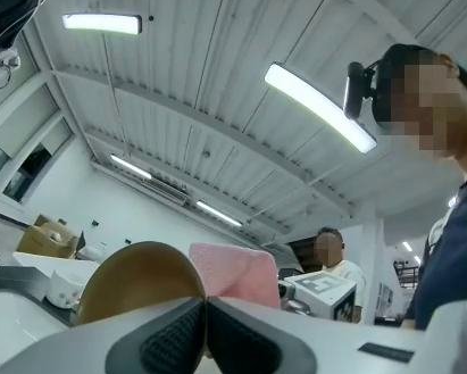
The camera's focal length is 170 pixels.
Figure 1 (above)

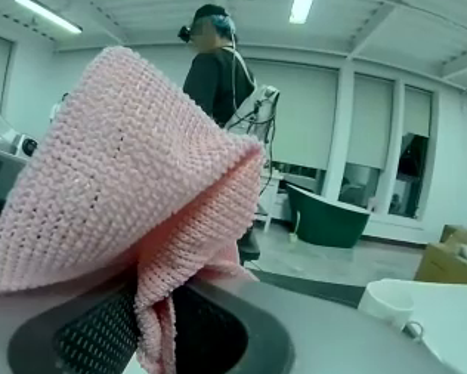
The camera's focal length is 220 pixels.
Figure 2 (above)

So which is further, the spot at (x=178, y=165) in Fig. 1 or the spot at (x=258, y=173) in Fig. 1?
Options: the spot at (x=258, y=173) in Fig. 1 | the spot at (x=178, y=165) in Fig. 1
the spot at (x=178, y=165) in Fig. 1
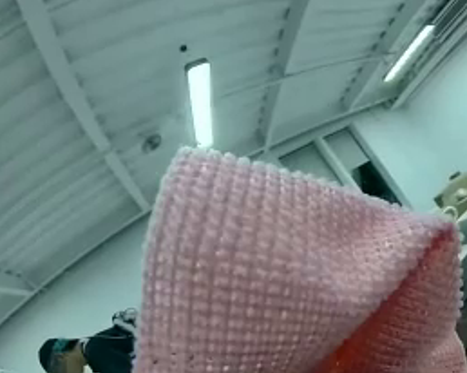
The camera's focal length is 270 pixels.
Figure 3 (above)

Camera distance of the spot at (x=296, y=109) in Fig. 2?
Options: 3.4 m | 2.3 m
3.4 m
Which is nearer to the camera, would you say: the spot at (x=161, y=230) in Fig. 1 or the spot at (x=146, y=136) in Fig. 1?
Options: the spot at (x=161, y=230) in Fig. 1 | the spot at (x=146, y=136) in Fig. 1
the spot at (x=146, y=136) in Fig. 1
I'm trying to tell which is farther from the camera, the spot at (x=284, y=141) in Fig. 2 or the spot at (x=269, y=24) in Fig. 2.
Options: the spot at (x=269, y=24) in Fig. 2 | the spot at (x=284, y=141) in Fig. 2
the spot at (x=284, y=141) in Fig. 2
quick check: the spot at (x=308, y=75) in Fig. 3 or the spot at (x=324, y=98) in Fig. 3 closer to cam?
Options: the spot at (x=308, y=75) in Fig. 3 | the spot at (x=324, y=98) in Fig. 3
the spot at (x=308, y=75) in Fig. 3
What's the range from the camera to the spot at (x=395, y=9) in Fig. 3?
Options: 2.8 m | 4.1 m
2.8 m
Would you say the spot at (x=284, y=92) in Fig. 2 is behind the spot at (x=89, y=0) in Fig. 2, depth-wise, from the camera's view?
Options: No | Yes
Yes
